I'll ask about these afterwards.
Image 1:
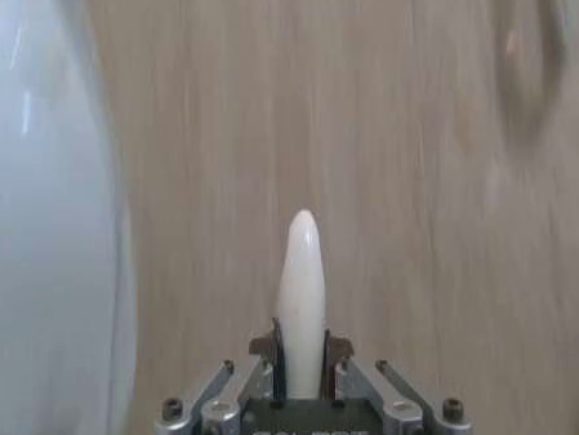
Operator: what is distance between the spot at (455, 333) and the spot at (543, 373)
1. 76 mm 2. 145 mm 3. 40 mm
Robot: 1.
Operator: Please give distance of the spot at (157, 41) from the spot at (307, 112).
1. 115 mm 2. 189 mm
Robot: 2.
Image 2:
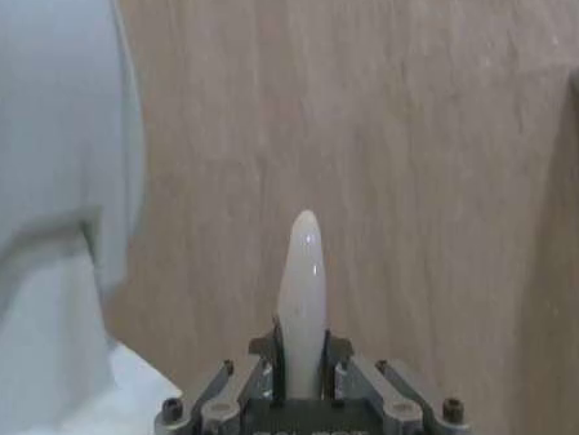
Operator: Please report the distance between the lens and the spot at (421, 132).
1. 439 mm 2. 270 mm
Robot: 1.
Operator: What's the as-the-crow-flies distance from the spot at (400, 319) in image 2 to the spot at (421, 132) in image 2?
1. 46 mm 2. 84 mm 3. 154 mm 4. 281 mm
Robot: 3.
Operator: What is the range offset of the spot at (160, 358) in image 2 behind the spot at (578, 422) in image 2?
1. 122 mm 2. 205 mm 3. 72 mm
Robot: 1.
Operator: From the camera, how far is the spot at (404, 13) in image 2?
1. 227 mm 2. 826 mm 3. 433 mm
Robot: 3.
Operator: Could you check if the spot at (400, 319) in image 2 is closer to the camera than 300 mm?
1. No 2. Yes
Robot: 1.
